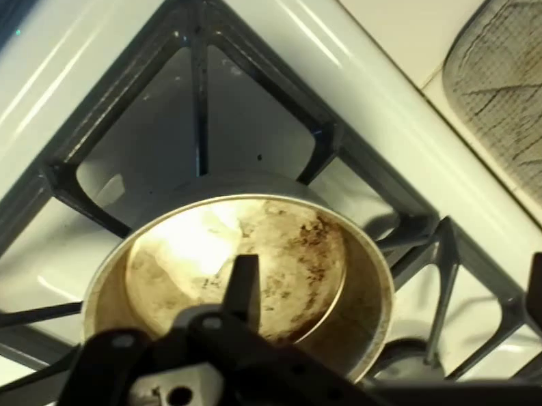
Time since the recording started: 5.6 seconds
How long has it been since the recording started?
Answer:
5.6 seconds
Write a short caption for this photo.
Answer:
Stained metal pot on a stovetop
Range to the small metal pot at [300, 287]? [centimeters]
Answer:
About 32.7 cm.
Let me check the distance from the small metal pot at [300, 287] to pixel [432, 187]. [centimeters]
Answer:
About 11.9 cm.
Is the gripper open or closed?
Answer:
It is open.
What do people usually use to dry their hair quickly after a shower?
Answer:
A hair dryer
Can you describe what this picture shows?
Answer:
A robot gripper is over a white stove with dark grates, where a metal pot with brown stains inside is sitting.
